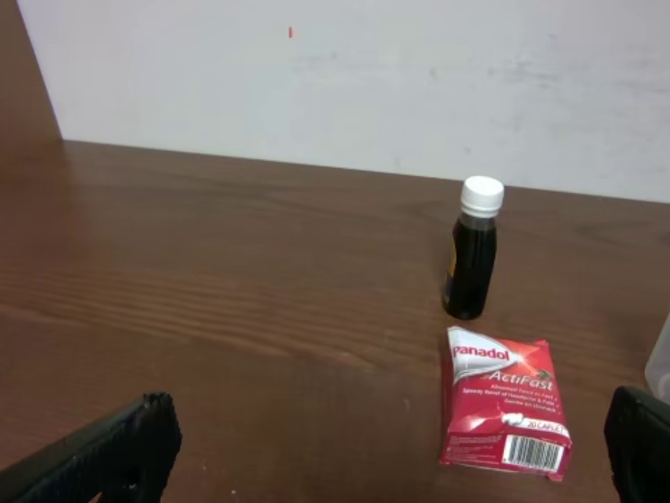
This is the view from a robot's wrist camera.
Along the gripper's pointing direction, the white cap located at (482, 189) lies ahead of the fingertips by 9 inches.
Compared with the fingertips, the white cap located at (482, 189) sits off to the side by 3 inches to the right.
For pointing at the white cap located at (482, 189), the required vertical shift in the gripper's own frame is down.
